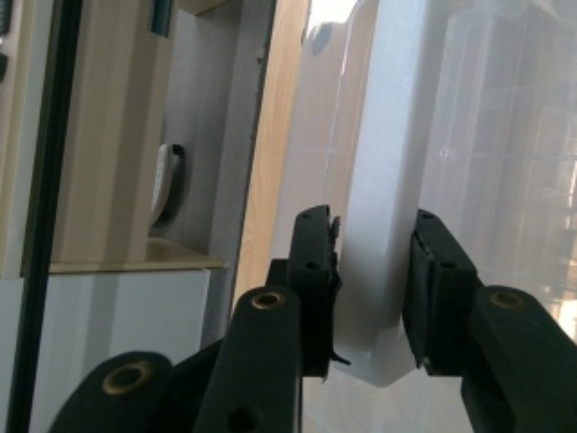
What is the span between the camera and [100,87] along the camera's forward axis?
1.283 m

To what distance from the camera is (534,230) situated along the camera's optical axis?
0.849 feet

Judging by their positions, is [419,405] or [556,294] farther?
[419,405]

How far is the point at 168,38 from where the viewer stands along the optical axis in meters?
1.404

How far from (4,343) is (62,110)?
0.728 meters

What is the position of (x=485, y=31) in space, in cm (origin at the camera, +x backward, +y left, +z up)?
(-29.4, -15.6, 14.6)

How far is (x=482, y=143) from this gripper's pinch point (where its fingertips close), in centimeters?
23.0

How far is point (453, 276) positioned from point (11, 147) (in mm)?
1338

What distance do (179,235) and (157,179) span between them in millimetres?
285

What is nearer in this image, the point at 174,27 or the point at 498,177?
the point at 498,177

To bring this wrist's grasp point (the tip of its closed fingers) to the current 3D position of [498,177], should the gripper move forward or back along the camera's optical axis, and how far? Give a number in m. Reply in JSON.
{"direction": "forward", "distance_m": 0.168}

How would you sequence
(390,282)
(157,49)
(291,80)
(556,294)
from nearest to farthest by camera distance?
(390,282) < (556,294) < (291,80) < (157,49)

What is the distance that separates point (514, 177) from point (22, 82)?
4.234 ft

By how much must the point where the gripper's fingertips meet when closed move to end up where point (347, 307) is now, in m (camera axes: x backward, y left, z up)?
(0.011, 0.004, -0.016)

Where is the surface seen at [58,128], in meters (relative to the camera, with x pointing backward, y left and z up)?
(-0.913, 0.507, 0.195)

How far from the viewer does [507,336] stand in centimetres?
6.1

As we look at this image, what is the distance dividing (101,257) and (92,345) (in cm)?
28.7

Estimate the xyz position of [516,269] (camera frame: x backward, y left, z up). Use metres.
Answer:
(-0.266, -0.164, -0.038)

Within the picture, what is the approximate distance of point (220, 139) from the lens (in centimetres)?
173.4

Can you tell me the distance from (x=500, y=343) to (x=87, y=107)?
142.0 cm

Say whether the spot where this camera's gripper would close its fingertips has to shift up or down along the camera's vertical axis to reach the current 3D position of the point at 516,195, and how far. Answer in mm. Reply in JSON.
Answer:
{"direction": "up", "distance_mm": 22}

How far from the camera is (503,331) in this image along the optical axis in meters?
0.062

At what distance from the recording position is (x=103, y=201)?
1329mm

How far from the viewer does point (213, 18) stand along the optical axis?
185.6 cm

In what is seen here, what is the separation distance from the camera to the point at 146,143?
1.395 meters

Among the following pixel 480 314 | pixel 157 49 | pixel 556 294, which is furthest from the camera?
pixel 157 49

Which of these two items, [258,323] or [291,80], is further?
[291,80]
